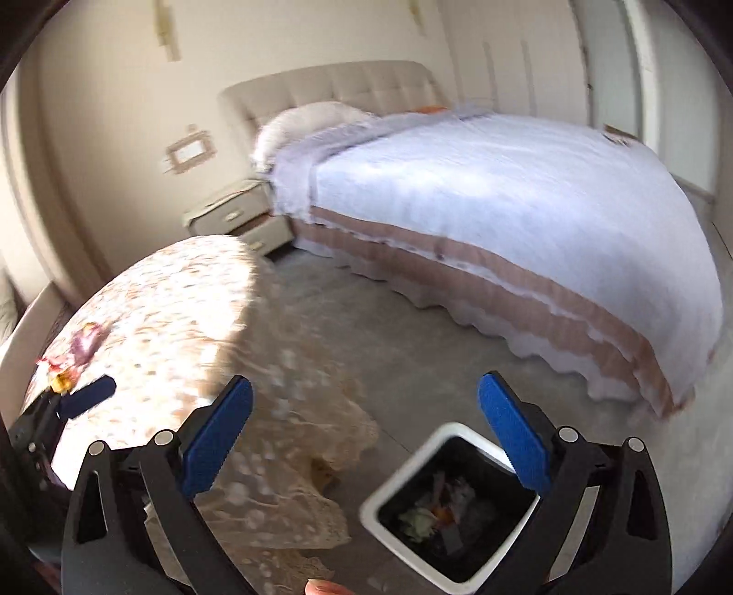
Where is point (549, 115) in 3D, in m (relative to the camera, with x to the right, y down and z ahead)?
(1.809, -1.838, 1.868)

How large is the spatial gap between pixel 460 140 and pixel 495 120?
79.2cm

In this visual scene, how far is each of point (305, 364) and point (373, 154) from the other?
0.824 m

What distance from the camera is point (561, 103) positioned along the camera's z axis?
66.19 inches

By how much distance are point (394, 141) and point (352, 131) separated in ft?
1.431

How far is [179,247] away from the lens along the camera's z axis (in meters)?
0.524

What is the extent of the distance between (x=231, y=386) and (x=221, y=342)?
16.7 centimetres

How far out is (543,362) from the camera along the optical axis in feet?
2.262

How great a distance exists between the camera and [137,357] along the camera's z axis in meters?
0.256

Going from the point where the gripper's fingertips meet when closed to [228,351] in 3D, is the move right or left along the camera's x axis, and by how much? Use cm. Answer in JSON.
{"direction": "left", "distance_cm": 12.8}

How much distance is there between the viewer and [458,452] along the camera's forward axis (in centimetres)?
38.5

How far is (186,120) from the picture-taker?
1115 mm

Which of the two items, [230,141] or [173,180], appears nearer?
[173,180]

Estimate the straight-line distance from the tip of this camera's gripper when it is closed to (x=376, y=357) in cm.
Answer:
75.2

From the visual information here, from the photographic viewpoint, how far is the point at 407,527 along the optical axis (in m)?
0.444

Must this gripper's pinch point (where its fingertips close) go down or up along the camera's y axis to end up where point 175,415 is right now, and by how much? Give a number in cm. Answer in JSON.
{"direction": "down", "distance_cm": 5.9}

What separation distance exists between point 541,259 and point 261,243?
4.049 feet

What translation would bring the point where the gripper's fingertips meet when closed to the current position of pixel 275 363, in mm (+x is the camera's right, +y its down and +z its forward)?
(-98, 30, 157)

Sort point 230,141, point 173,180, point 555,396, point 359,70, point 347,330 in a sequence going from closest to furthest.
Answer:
1. point 555,396
2. point 347,330
3. point 173,180
4. point 230,141
5. point 359,70

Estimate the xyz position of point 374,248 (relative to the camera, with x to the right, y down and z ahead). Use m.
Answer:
(0.032, -0.188, 0.987)

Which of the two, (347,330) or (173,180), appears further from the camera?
(173,180)

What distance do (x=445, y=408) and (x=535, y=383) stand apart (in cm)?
26.4

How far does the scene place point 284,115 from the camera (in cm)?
130.3

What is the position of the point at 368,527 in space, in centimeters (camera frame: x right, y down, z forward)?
(0.3, 29.3, 27.9)

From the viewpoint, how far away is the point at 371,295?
110.1cm

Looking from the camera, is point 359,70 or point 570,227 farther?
point 359,70

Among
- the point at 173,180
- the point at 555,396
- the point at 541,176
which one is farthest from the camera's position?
the point at 173,180
